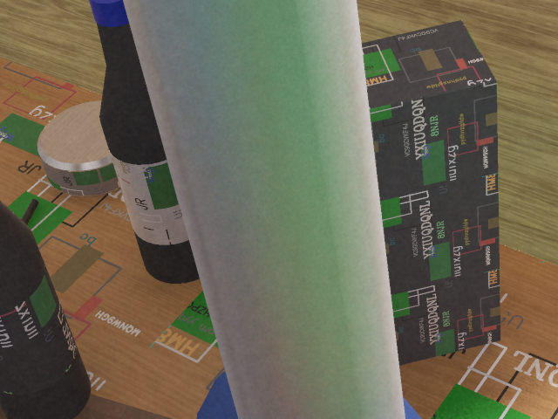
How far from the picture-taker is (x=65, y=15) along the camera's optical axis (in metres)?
1.268

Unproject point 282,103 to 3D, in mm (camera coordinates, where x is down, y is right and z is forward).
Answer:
(-35, 1, 397)

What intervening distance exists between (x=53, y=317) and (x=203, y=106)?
1.207 ft

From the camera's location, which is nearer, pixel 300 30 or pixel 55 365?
pixel 300 30

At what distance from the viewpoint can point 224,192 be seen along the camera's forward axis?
425 mm

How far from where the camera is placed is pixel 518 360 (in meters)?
0.771

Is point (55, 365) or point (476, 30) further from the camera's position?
point (476, 30)

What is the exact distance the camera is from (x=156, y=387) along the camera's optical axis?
2.612 ft

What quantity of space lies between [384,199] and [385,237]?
1.20 inches

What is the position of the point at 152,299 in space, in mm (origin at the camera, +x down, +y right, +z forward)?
(64, -91, 855)

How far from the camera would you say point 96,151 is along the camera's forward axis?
929mm

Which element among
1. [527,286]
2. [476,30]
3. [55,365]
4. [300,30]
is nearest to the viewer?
[300,30]

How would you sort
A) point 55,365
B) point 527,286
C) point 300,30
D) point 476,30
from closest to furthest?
point 300,30
point 55,365
point 527,286
point 476,30

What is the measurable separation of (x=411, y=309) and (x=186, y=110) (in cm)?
37.2

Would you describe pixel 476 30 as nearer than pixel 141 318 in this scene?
No

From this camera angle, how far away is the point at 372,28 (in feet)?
3.287

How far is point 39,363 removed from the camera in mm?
738

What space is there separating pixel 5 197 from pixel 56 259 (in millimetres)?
92

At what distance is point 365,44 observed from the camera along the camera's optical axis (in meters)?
0.677

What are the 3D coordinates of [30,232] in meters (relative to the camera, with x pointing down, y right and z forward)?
(0.014, -0.147, 0.709)

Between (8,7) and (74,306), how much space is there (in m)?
0.572

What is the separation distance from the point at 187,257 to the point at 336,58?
0.461 metres

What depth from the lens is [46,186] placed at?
96.2cm
